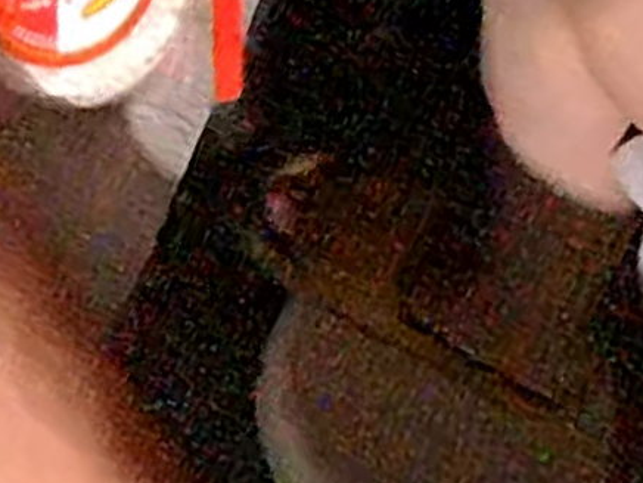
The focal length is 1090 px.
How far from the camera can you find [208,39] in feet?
1.005

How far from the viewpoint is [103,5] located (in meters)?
0.313

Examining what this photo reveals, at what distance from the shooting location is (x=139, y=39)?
1.016ft

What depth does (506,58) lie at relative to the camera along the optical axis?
48.7 cm

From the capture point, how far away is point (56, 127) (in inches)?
13.13
